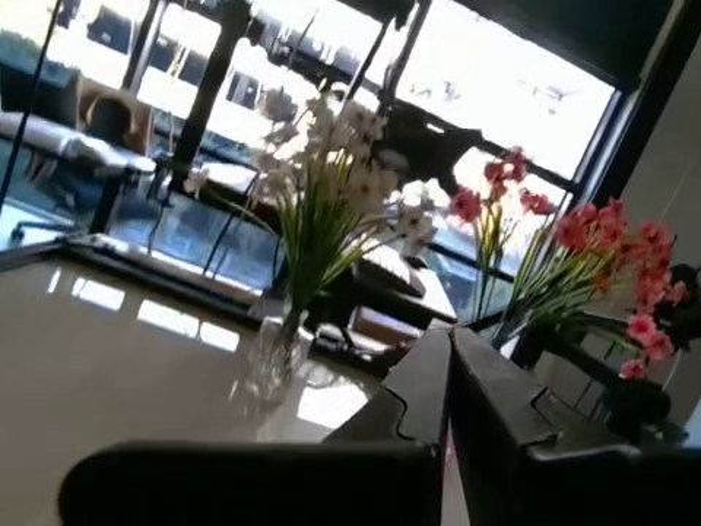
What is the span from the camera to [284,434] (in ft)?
1.70

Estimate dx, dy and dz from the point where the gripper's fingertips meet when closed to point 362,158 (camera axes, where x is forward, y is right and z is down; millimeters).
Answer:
(385, -8, -128)

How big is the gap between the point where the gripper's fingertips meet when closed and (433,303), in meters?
1.13

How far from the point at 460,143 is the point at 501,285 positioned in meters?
0.24

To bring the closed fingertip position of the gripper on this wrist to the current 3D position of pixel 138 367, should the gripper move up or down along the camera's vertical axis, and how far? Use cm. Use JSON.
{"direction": "down", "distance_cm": 9.4}

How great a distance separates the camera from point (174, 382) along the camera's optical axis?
0.54m

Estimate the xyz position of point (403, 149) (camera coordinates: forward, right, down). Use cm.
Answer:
(59.1, 6.8, -14.2)

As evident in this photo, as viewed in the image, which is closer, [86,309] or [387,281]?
[86,309]

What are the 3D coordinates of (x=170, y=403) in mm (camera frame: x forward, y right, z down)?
(497, -181, 143)

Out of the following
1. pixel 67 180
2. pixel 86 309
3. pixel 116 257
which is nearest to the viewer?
pixel 86 309

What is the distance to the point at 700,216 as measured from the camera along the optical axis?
2.85 metres

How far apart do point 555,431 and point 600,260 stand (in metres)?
0.60

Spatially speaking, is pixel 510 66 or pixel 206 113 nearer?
pixel 206 113

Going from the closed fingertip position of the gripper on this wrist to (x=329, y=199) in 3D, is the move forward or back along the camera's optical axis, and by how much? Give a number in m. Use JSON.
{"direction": "forward", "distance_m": 0.381}

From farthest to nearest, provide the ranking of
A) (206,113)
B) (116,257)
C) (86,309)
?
(206,113)
(116,257)
(86,309)

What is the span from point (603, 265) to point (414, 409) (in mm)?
604

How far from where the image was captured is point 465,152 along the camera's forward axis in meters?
0.63

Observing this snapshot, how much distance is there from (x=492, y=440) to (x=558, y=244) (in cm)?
58.4

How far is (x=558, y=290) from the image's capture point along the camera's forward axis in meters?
0.64

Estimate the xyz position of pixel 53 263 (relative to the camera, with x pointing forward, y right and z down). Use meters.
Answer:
(0.711, -0.416, 0.001)

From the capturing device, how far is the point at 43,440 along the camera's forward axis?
393mm

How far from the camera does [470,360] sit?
0.08 meters

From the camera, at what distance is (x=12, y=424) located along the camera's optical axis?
0.40 m

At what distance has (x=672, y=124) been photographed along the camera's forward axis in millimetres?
2812

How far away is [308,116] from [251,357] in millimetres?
301

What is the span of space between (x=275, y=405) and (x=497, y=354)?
1.696 feet

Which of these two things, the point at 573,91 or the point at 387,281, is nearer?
the point at 387,281
